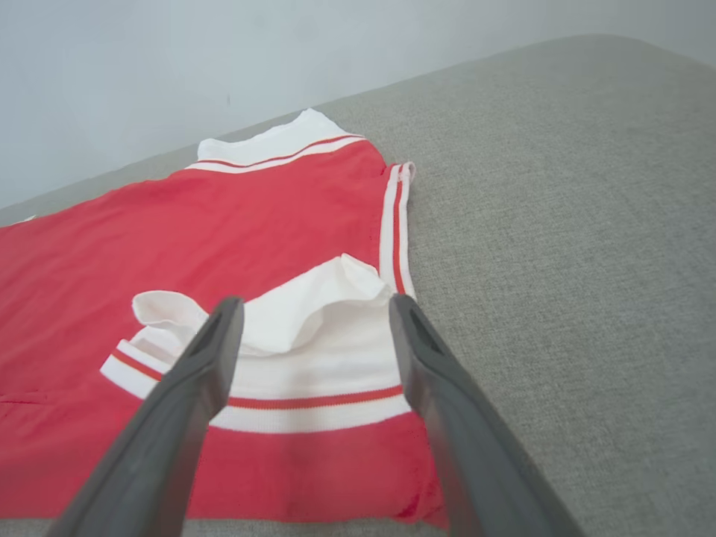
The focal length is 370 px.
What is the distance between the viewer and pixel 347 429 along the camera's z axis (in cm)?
13.8

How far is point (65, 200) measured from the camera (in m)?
0.369

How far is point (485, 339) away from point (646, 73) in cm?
27.9

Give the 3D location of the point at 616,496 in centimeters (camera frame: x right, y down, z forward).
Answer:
(8.2, 7.2, 11.3)

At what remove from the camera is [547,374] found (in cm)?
14.3

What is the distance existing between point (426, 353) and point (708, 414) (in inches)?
4.45

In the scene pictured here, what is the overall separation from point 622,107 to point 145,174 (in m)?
0.404

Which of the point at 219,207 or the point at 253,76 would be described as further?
the point at 253,76

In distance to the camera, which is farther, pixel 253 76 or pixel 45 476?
pixel 253 76

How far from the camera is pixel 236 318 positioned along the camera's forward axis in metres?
0.101

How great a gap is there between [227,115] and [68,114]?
0.242m

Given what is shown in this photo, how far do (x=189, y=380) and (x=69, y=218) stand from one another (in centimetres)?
32.9

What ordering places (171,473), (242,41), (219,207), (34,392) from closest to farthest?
(171,473)
(34,392)
(219,207)
(242,41)

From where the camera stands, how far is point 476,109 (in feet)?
0.980

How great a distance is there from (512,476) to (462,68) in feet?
1.388

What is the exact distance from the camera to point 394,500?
119 mm

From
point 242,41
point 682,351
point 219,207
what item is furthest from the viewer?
point 242,41

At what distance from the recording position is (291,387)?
5.82 inches

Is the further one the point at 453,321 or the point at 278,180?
the point at 278,180

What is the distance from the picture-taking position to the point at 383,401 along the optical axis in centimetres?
14.2

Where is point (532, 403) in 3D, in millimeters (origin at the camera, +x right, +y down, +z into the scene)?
(65, 50, 136)

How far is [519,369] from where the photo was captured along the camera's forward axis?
0.478 ft

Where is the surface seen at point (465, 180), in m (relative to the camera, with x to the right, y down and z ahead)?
(0.065, -0.053, 0.231)
